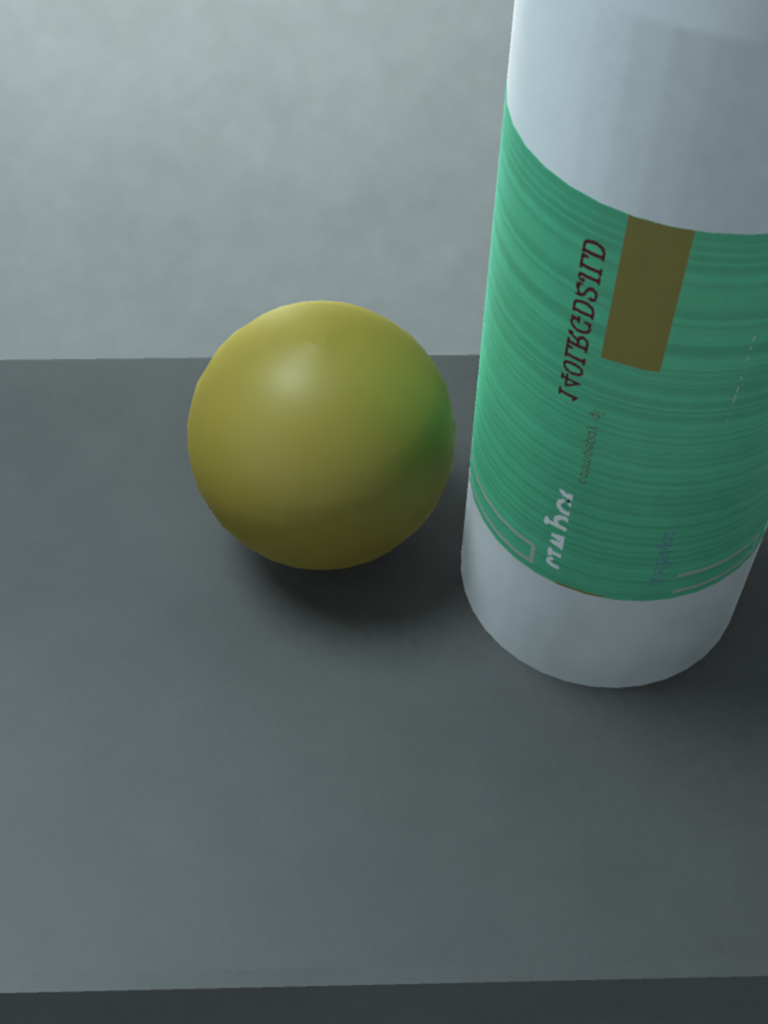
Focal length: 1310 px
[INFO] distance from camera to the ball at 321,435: 30.9cm
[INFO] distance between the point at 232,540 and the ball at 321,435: 6.9cm
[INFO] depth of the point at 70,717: 33.2cm
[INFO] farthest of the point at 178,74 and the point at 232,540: the point at 178,74
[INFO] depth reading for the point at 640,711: 33.5cm
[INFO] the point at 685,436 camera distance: 26.1cm
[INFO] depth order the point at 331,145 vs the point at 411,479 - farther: the point at 331,145
